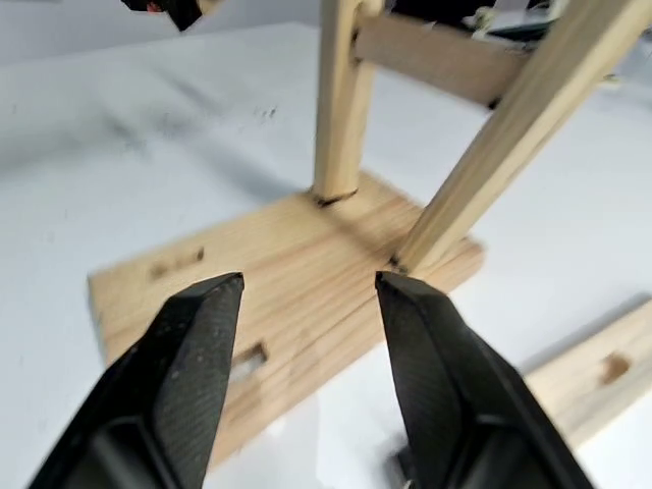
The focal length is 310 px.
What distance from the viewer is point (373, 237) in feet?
0.684

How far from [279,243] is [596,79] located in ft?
0.548

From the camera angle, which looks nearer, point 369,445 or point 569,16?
point 569,16

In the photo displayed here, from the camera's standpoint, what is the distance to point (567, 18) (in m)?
0.097

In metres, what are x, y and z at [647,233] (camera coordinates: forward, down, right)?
(0.244, -0.023, 0.261)

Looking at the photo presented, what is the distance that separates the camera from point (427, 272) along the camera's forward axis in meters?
0.192

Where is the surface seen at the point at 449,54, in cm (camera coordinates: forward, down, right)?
(13.9, -9.3, 5.7)

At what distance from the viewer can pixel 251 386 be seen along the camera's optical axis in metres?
0.145

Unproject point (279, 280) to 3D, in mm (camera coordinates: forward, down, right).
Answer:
(183, 11, -25)

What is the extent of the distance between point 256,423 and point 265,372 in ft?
0.077

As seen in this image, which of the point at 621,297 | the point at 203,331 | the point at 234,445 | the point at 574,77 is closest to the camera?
the point at 203,331

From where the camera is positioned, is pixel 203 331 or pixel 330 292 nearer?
pixel 203 331

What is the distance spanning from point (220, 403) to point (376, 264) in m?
0.131

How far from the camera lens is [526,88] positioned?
0.112 metres

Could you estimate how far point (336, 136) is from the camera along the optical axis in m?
0.211

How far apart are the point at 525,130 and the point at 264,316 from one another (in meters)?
0.142

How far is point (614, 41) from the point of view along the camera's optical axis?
9.5 cm

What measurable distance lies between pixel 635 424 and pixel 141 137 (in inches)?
18.79

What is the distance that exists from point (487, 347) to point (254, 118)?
1.309 ft

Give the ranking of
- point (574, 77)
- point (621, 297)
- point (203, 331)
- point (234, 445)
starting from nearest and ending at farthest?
point (203, 331), point (574, 77), point (234, 445), point (621, 297)

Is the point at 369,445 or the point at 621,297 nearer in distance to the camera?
the point at 369,445

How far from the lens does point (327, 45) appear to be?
0.596 feet

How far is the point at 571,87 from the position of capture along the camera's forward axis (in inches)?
4.16
